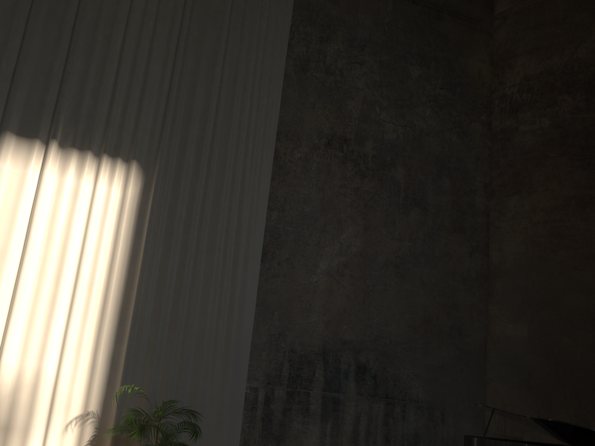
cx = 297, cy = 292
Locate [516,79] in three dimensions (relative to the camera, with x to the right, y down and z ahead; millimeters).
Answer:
(3910, -3805, 9127)

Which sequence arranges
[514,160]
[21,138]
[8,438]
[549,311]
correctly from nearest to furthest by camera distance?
[8,438] → [21,138] → [549,311] → [514,160]

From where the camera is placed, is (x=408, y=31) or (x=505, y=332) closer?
(x=505, y=332)

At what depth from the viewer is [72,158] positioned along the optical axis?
6.77m

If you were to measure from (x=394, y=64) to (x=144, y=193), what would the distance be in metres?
4.95

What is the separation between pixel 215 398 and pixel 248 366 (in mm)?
656

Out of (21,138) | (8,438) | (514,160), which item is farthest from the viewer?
(514,160)

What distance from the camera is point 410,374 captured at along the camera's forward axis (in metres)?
7.87

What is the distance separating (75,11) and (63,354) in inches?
189

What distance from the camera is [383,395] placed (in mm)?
7674

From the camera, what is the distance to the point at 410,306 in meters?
8.08

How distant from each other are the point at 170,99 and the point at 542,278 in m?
6.27

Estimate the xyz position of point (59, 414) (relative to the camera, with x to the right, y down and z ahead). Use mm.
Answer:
(-2876, 1480, 6173)

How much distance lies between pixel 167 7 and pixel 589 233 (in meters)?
7.30

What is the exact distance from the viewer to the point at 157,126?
23.7ft

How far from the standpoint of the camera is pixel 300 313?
24.6ft

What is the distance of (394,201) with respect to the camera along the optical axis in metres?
8.34

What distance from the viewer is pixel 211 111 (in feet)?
24.5

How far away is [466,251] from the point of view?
859 centimetres

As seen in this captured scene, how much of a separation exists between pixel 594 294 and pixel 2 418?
8.31 m

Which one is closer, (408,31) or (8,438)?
(8,438)

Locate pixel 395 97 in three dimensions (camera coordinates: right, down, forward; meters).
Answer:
(1.68, -3.33, 8.73)

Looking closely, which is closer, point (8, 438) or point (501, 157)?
point (8, 438)
